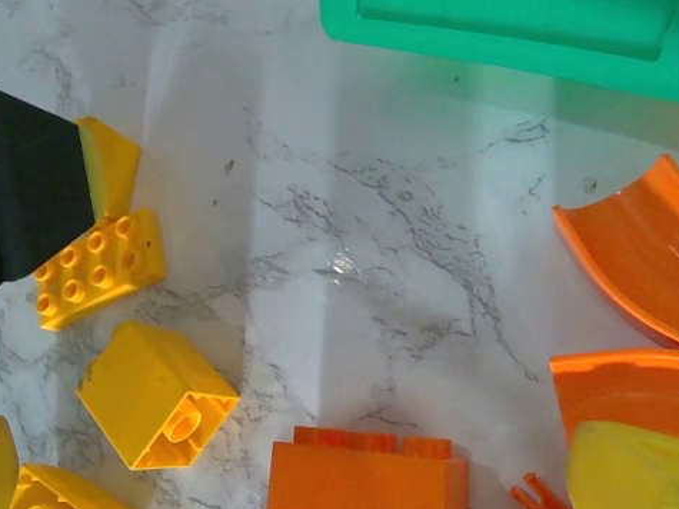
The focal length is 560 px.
Input: For a loop over y counting down from height-1 in top-left-origin pixel coordinates, which is reached first, the orange brick at (368, 486) or the yellow brick at (157, 391)?
Output: the orange brick
Input: If this photo were turned upside down, which would then appear higher in it: the yellow brick at (157, 391) or the orange brick at (368, 486)?
Output: the orange brick
Input: Taking error as where the robot ended minus where it should be, in image x increasing rightward: if it should be at the orange brick at (368, 486) but ended at the yellow brick at (157, 391), is the error negative or positive?
Output: negative
Input: To slide the orange brick at (368, 486) away from the yellow brick at (157, 391), which way do I push it, right or left, from the camera's view?
Output: right
